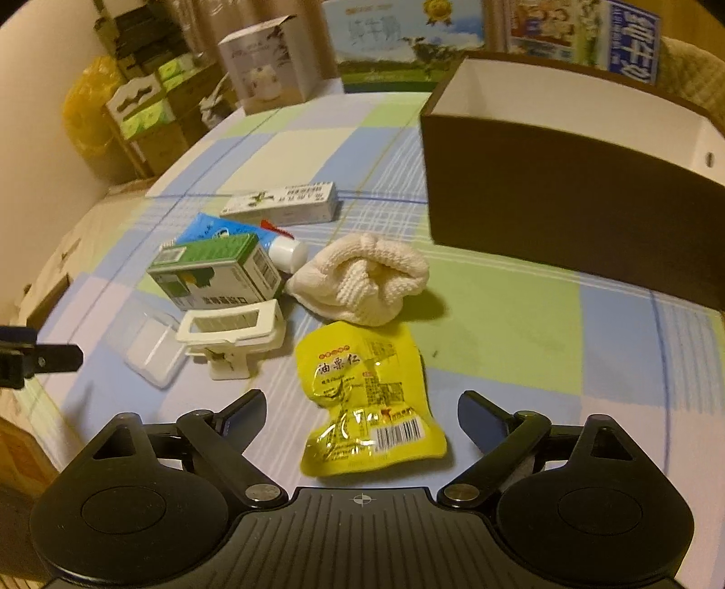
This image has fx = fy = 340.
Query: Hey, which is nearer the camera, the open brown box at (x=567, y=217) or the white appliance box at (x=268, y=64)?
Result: Between the open brown box at (x=567, y=217) and the white appliance box at (x=268, y=64), the one that comes first in depth is the open brown box.
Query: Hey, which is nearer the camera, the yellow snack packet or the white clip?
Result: Between the yellow snack packet and the white clip, the one that comes first in depth is the yellow snack packet.
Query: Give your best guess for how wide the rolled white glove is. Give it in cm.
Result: The real-world width of the rolled white glove is close to 7.5 cm.
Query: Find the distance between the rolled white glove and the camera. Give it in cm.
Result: The rolled white glove sits 20.6 cm from the camera.
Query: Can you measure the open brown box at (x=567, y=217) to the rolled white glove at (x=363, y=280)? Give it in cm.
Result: In the real scene, the open brown box at (x=567, y=217) and the rolled white glove are separated by 15.4 cm, point to point.
